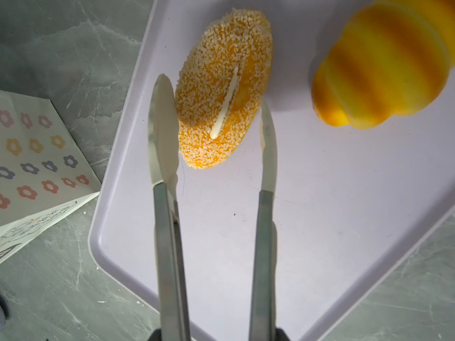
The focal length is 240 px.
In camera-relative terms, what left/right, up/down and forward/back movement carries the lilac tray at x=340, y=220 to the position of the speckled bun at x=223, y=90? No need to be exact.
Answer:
10 centimetres left, 8 centimetres up, 6 centimetres back
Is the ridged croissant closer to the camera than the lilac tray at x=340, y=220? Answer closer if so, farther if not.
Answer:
closer
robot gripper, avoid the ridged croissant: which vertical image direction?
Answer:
down
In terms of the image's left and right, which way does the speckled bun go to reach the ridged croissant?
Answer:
right
